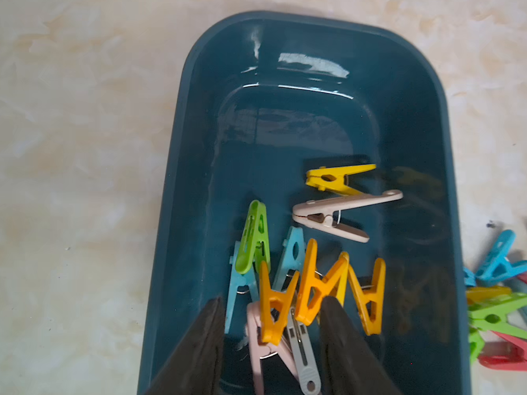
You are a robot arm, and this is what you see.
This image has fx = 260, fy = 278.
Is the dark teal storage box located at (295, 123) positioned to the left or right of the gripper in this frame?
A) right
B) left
A
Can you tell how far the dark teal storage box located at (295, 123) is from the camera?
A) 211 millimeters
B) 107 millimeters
A
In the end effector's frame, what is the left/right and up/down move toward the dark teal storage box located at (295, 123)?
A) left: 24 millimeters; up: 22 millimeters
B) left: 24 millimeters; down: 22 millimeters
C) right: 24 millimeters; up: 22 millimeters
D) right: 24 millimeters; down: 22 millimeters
C
